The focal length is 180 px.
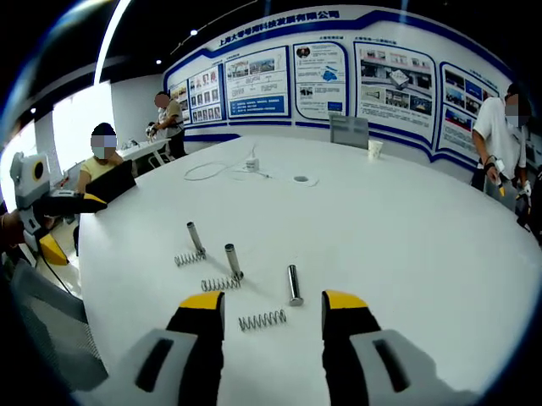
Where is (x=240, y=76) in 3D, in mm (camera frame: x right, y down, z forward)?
(-512, -2047, 2155)

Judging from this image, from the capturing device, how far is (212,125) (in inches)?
118.37

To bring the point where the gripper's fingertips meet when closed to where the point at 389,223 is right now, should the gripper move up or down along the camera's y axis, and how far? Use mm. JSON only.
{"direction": "up", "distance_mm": 32}

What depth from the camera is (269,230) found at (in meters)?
0.316

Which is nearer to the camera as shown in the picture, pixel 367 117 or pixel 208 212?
pixel 208 212

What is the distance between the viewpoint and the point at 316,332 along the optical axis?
0.520 ft

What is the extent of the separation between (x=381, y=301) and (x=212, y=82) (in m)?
3.548

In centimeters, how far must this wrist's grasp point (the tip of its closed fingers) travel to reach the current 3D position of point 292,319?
8.4

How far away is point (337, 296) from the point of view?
0.091m

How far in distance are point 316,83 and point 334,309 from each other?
2.316m

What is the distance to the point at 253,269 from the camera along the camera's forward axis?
242 mm

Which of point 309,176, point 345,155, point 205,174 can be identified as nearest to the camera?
point 309,176

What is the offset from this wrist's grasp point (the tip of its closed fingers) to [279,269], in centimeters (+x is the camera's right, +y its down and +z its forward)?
(0.4, 2.3, 11.6)

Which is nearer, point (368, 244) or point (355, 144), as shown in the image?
point (368, 244)

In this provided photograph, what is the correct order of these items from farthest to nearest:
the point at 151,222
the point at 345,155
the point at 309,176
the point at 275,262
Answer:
1. the point at 345,155
2. the point at 309,176
3. the point at 151,222
4. the point at 275,262

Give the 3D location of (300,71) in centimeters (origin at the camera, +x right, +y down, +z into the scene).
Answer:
(32.5, -172.0, 171.8)

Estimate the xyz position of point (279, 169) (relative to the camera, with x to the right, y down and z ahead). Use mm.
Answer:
(16, -131, 581)

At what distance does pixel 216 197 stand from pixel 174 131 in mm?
2301

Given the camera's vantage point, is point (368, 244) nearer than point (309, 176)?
Yes

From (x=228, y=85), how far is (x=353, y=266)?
3.125 metres

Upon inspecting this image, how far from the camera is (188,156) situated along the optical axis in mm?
858

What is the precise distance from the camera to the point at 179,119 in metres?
2.016

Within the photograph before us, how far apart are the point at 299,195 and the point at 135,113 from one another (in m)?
4.807

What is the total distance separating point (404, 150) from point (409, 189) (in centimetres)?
163.3

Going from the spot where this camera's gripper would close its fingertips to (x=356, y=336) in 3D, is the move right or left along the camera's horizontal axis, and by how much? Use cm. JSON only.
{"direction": "right", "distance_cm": 3.1}

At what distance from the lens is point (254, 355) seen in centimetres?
13.8

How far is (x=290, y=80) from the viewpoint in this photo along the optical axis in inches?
73.27
